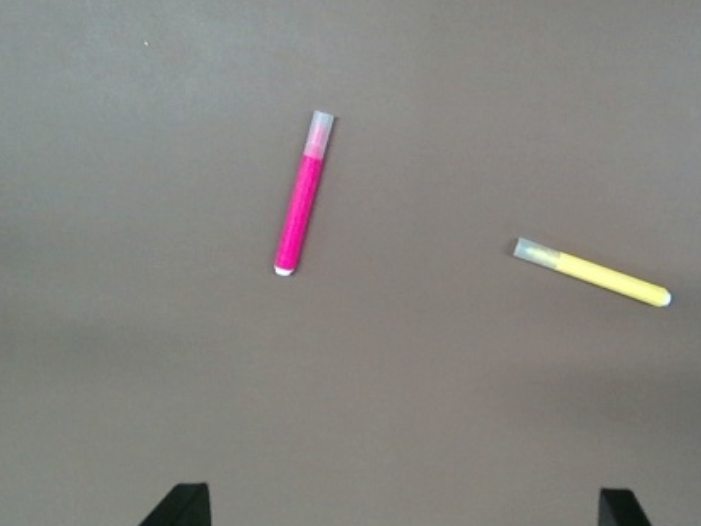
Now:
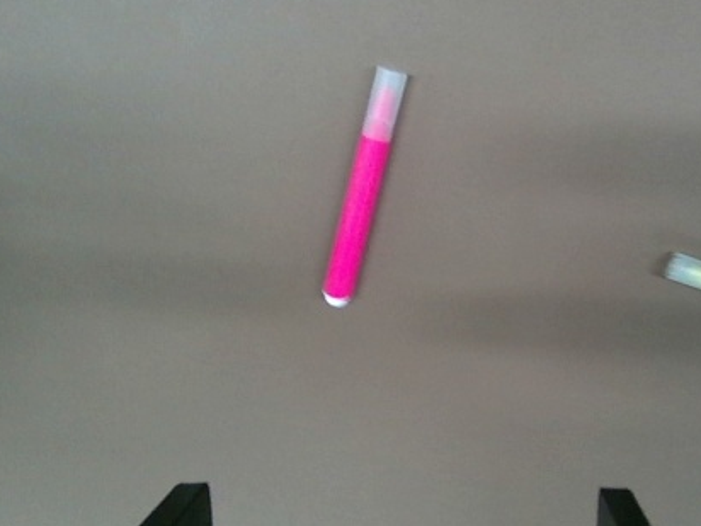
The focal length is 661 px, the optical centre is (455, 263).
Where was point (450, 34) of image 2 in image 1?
[362, 91]
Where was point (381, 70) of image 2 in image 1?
[317, 113]
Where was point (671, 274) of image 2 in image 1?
[516, 253]
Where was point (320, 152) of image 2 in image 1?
[275, 167]
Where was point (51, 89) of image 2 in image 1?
[94, 124]
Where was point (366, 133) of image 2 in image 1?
[306, 154]
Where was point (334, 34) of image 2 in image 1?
[287, 90]
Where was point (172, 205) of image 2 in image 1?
[171, 204]
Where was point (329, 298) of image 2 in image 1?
[278, 271]
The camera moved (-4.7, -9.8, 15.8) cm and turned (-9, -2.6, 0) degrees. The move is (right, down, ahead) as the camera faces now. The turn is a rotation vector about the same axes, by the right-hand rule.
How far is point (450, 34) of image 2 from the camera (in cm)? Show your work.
Match in image 1: (362, 91)
Lens distortion: small
Without the rotation = (362, 91) rotated by (9, 2.6, 0) degrees = (388, -24)
Shift in x = 388 - 450 = -62 px
Pixels from centre = 388 - 455 = -67 px
Depth = (focal length * move right - pixels from centre * move ahead) / shift = (661 * (-4.7) - (-67) * 15.8) / (-62) = (-3106.7 - (-1058.6)) / (-62) = -2048.1 / (-62) = 33.0 cm
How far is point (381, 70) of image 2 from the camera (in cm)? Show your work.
Match in image 1: (317, 113)
Lens distortion: small
Without the rotation = (317, 113) rotated by (9, 2.6, 0) degrees = (342, 1)
Shift in y = 1 - 70 = -69 px
Pixels from centre = 1 - 263 = -262 px
Depth = (focal length * move down - pixels from centre * move ahead) / shift = (661 * (-9.8) - (-262) * 15.8) / (-69) = (-6477.8 - (-4139.6)) / (-69) = -2338.2 / (-69) = 33.9 cm
